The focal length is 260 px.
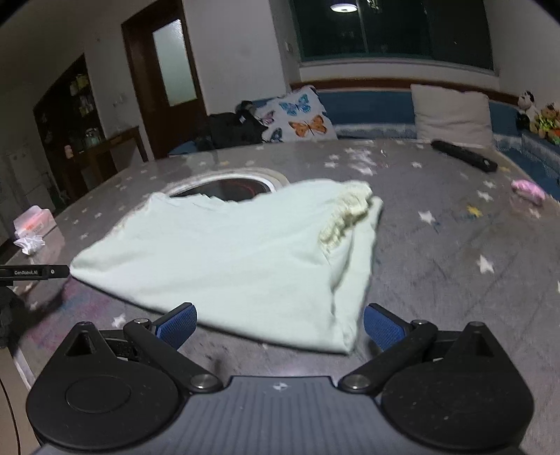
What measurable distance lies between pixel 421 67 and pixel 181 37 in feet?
7.68

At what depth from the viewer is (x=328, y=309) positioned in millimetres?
177

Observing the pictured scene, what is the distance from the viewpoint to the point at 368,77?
6.006ft

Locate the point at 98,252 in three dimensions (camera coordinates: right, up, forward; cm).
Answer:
(-25.1, -1.3, 30.0)

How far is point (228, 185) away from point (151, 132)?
8.562 feet

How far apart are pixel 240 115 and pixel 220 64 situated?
653mm

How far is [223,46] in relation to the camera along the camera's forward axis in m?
1.68

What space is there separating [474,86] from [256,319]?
2.59m

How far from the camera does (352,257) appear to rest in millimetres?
215

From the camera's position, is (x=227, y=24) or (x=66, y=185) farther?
(x=66, y=185)

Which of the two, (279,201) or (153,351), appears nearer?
(153,351)

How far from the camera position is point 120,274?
0.28 m

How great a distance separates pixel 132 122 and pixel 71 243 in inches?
105.75

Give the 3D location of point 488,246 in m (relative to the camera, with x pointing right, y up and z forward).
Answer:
(0.215, -0.004, 0.204)

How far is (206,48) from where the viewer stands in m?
1.72

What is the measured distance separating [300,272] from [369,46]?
2.67 metres

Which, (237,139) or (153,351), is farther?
(237,139)

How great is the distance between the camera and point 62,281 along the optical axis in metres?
0.29

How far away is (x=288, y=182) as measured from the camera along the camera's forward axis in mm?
407

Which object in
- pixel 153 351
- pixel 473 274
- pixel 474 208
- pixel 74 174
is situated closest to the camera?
pixel 153 351

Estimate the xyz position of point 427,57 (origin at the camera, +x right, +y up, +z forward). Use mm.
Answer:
(1422, 1777, 1726)

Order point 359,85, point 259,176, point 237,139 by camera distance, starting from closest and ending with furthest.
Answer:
point 259,176
point 237,139
point 359,85

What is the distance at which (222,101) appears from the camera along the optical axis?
6.575ft
